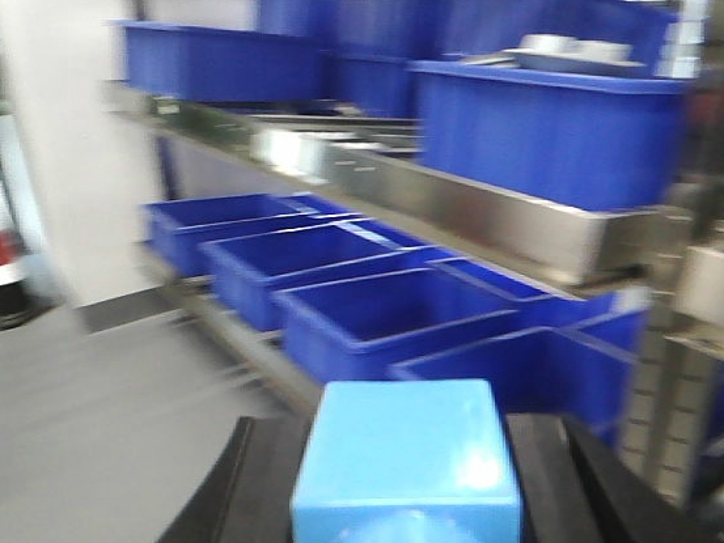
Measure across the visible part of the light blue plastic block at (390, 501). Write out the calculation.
Actual span ≈ 3.1 cm
Edges: (291, 503), (524, 500)
Span in pixels = √((524 − 291)² + (503 − 500)²) = 233 px
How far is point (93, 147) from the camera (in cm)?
201.1
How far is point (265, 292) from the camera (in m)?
1.53
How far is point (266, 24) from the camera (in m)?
1.76
